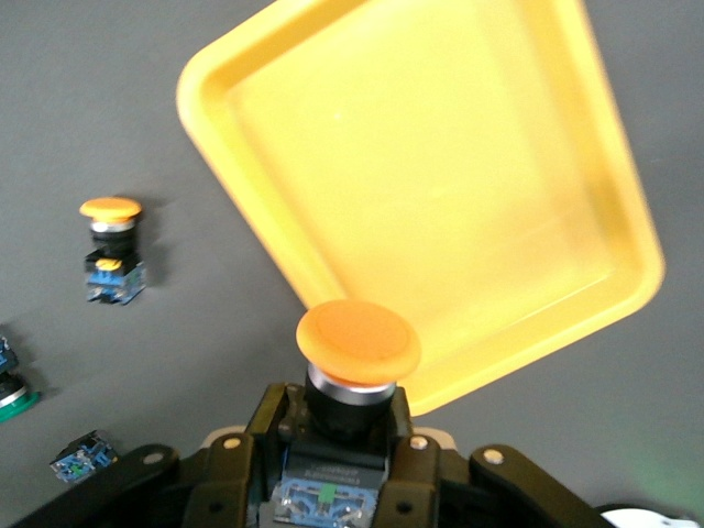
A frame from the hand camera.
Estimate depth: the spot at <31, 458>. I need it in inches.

16.4 inches

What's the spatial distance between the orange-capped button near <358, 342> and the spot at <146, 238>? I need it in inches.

10.9 inches

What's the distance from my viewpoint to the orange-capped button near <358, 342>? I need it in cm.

13.2 centimetres

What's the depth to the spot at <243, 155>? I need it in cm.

31.0 centimetres

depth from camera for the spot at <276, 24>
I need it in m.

0.268 metres

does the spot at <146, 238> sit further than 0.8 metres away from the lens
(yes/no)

no

